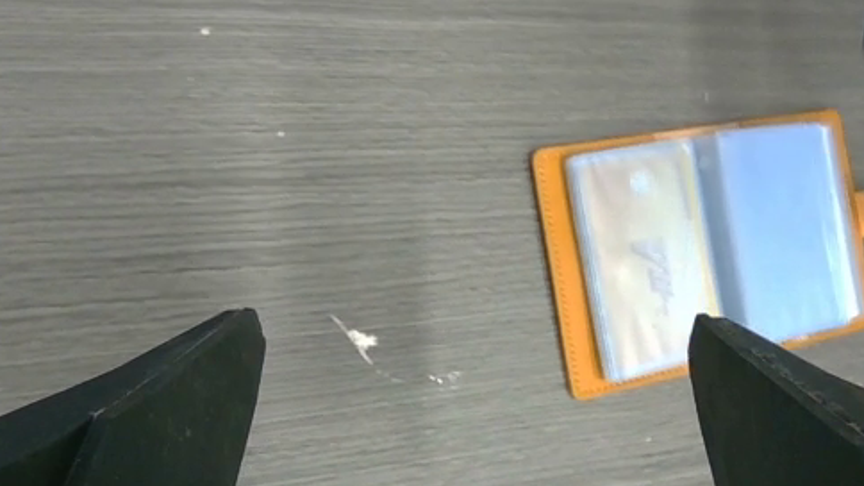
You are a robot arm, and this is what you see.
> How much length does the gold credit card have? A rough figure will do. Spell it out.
Nine centimetres
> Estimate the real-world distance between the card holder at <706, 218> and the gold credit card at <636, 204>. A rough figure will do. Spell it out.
Three centimetres
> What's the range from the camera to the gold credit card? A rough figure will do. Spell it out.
Thirty-two centimetres
